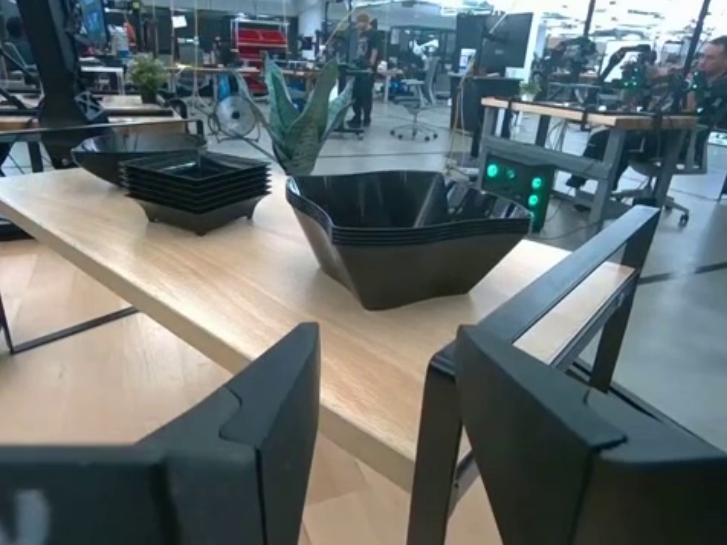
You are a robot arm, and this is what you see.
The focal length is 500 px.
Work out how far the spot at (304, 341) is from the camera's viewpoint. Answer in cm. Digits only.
9.4
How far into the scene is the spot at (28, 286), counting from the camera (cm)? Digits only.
47.8
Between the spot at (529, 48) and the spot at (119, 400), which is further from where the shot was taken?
spot at (529, 48)
